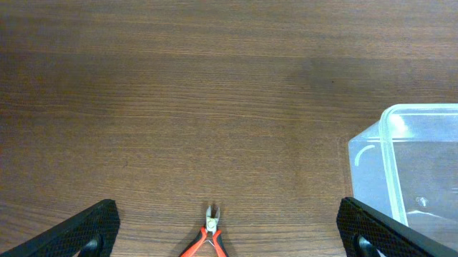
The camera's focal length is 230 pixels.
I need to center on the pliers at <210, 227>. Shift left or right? left
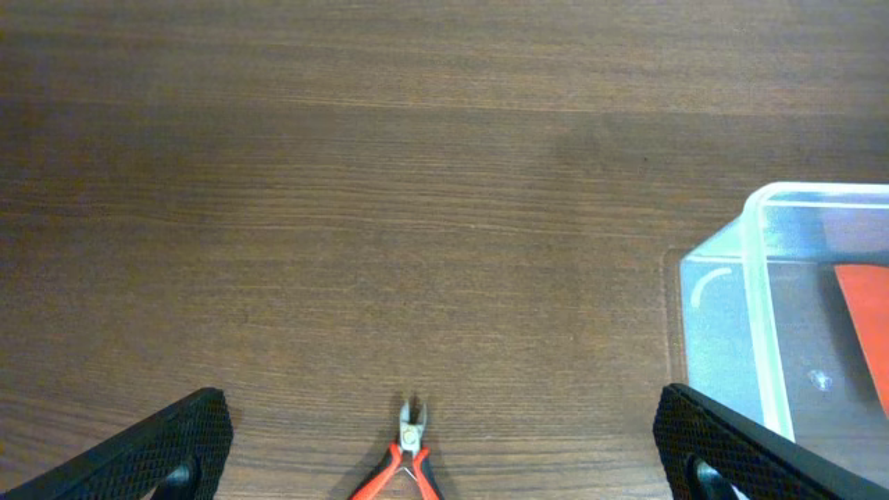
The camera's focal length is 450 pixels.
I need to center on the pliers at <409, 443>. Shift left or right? left
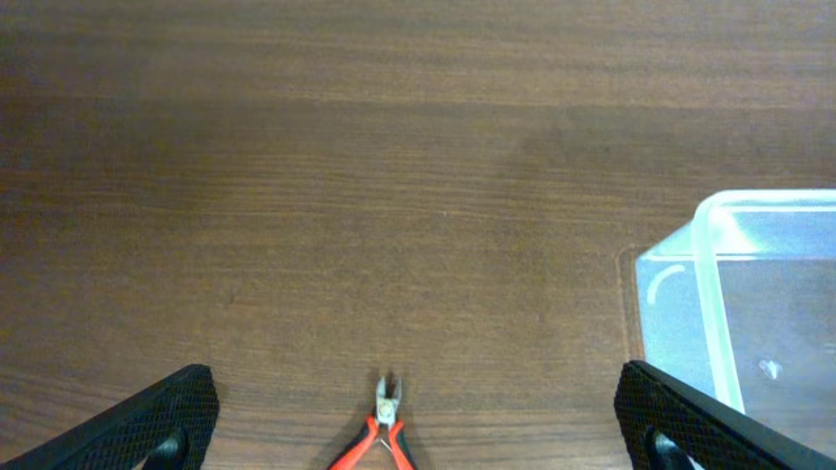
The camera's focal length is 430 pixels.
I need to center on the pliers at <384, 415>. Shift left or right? left
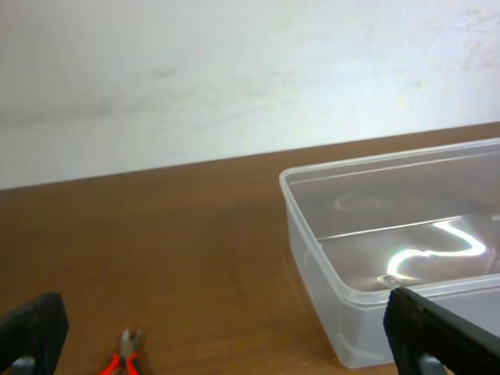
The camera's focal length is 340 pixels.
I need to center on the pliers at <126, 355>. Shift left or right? left
